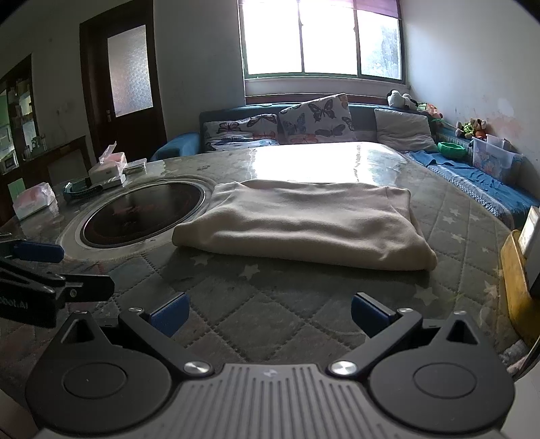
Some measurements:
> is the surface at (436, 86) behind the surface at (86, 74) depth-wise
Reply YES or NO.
YES.
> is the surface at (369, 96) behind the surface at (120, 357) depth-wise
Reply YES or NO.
YES.
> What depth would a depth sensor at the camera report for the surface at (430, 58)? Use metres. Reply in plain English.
Approximately 1.85 m.
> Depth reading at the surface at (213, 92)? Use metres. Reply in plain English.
I'd estimate 1.96 m.
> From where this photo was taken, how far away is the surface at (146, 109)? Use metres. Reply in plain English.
Somewhere near 2.15 m.
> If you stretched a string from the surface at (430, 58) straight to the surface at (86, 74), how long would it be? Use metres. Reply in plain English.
Straight line: 3.69 m.
